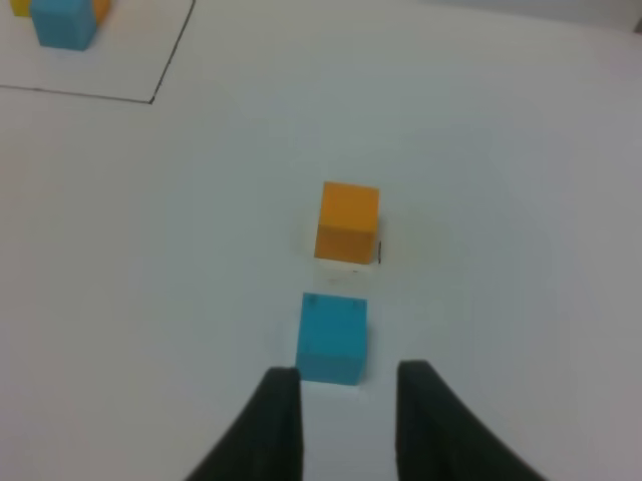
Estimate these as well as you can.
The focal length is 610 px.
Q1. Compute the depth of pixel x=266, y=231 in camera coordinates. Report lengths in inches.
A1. approximately 17.8 in

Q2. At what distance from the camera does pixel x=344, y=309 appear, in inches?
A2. approximately 14.6 in

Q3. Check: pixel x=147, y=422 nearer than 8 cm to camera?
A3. no

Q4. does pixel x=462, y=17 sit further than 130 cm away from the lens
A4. no

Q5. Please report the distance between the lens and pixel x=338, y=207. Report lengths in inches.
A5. approximately 16.6 in

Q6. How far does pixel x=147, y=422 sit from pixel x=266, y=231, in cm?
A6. approximately 35.0 cm

